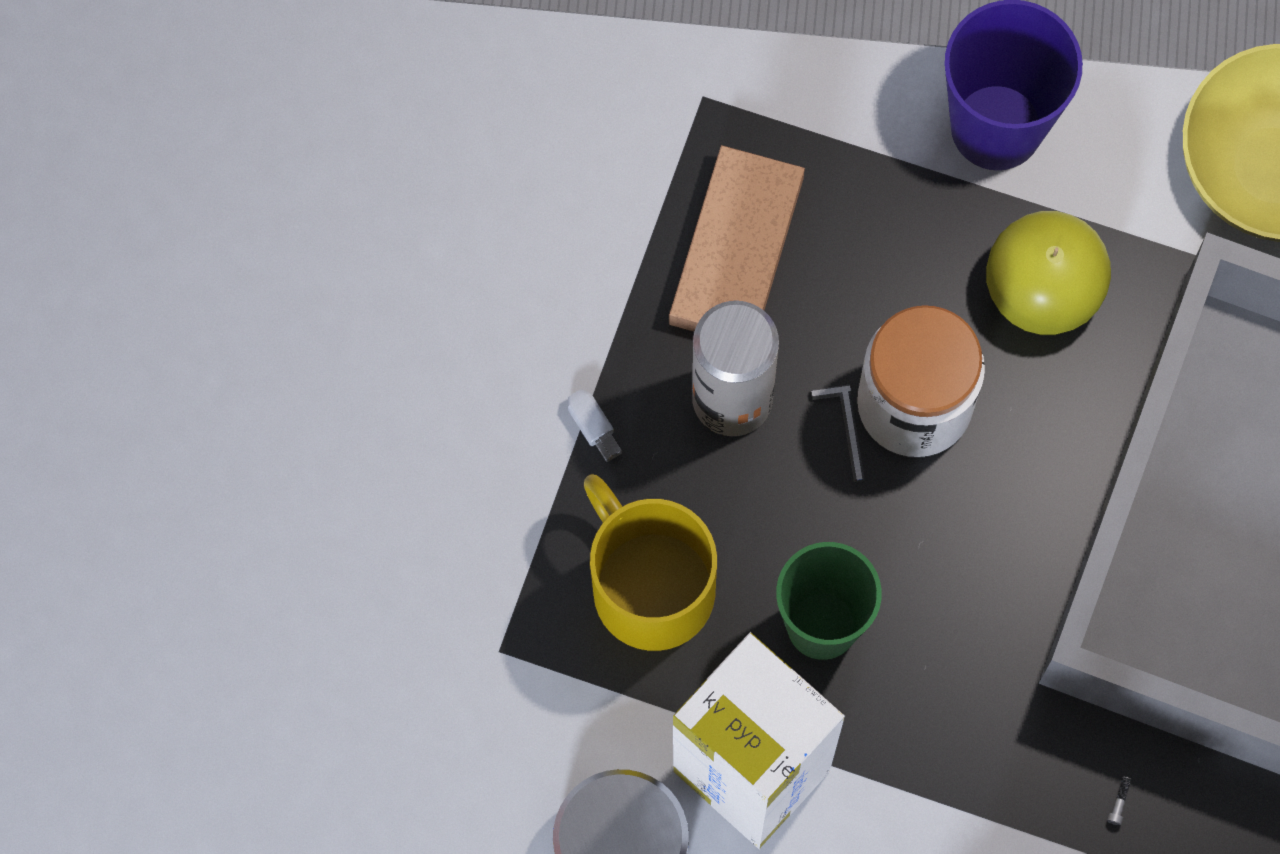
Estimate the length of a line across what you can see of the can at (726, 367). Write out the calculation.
Real span ≈ 5.1 cm
Edges: (693, 367), (775, 369)
Apparent span = √((775 - 693)² + (369 - 367)²) = 82 px
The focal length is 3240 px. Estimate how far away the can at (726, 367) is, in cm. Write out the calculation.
Distance from the camera = focal length × real span / apparent span = 3240 × 5.1 / 82 = 201.5 cm
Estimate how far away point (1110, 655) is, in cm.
208.1
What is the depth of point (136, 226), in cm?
217.1
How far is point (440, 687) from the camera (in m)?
2.08
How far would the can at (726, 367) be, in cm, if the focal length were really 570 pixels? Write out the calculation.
Distance from the camera = focal length × real span / apparent span = 570 × 5.1 / 82 = 35.5 cm
